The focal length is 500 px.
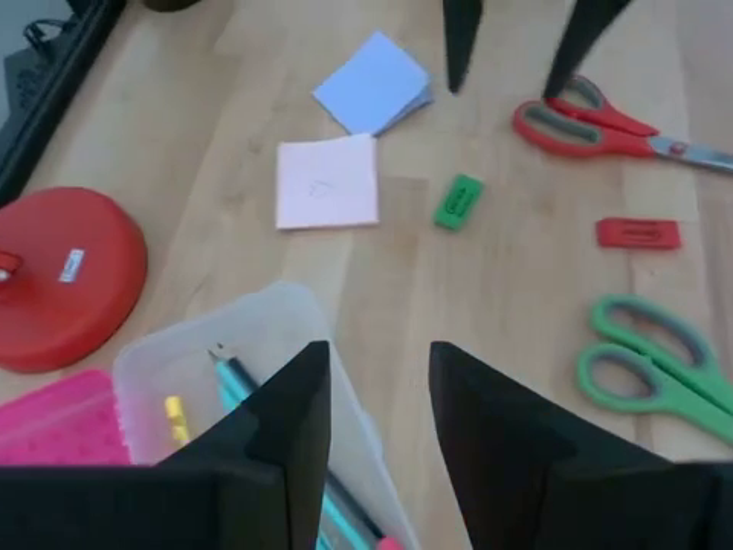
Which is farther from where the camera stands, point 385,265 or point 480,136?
point 480,136

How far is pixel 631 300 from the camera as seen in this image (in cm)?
31.7

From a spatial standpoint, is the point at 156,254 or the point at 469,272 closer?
the point at 469,272

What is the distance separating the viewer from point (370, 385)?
316 mm

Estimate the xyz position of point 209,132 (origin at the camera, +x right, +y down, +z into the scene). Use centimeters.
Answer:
(-13.7, -12.5, 42.5)

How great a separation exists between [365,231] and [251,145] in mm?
132

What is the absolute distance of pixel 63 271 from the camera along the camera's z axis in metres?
0.341

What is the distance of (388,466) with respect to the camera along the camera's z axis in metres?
0.294

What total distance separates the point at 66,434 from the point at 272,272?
0.572 feet

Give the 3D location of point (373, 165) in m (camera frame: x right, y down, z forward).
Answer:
(0.004, -0.083, 0.377)

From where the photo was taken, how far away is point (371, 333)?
331mm

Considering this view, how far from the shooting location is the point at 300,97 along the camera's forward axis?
0.432 m

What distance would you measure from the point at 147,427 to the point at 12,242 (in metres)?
0.188

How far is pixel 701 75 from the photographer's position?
15.91 inches

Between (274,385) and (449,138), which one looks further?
(449,138)

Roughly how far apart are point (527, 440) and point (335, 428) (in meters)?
0.252

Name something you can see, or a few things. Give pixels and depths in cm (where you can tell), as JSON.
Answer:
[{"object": "red eraser", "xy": [639, 234], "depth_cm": 34.1}, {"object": "teal pen", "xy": [245, 387]}]

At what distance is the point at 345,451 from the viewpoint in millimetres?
297
